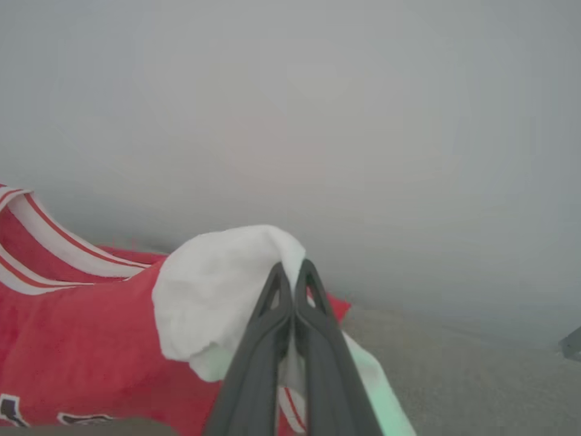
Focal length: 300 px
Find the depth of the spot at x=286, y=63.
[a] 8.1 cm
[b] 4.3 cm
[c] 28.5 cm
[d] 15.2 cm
[c] 28.5 cm
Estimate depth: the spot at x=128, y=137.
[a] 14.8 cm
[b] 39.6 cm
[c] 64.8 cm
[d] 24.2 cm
[b] 39.6 cm
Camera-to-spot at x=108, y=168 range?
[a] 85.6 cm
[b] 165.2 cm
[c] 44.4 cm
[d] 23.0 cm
[c] 44.4 cm
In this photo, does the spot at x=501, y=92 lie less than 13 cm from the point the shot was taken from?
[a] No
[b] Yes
[a] No
